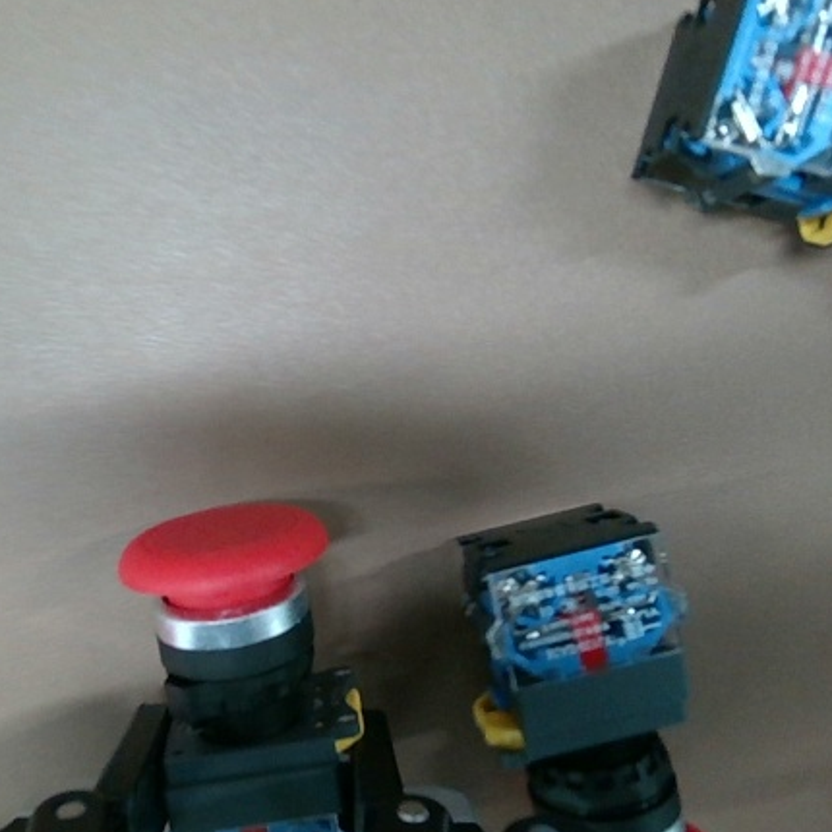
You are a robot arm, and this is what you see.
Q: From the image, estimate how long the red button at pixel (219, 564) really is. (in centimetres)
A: 3.9 cm.
